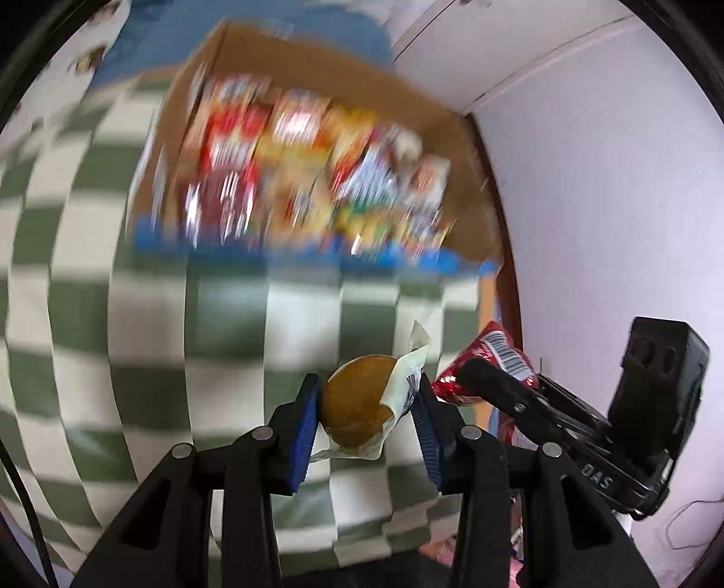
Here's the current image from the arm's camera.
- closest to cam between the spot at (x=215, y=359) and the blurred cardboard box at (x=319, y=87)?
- The spot at (x=215, y=359)
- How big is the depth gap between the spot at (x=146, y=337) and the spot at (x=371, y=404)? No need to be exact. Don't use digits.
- Nine centimetres
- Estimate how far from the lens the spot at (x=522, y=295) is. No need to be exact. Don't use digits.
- One hundred fifty-six centimetres
